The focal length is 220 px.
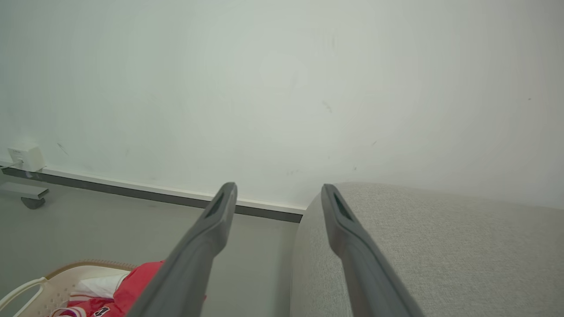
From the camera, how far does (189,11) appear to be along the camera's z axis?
1.691 feet

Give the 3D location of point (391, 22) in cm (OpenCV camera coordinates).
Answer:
(26.1, -36.5, 49.0)

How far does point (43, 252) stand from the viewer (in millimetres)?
578

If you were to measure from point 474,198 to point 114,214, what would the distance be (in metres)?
1.02

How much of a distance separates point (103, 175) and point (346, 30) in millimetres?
945

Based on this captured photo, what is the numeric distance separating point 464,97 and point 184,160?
2.814ft

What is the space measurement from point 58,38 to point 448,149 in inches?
46.68

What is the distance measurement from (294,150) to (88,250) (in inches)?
26.80

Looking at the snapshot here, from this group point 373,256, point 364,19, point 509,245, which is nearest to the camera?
point 373,256

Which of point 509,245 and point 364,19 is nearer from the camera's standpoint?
point 509,245

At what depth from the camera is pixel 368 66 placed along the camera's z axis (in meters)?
0.54

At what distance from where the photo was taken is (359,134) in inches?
24.90

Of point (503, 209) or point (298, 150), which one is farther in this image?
point (298, 150)

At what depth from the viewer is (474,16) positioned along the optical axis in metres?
0.46

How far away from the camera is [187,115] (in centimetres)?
64.9

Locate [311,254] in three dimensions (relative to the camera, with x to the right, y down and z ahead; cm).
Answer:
(5.1, 13.0, 35.4)

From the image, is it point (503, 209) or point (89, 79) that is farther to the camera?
point (89, 79)

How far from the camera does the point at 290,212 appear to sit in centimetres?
78.5

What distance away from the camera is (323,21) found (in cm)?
50.3

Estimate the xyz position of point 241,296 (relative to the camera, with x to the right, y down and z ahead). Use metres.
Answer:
(-0.104, 0.317, 0.559)

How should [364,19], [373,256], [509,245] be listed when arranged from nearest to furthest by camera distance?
[373,256]
[509,245]
[364,19]

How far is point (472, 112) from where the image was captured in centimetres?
56.9

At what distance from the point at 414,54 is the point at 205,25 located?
1.738ft
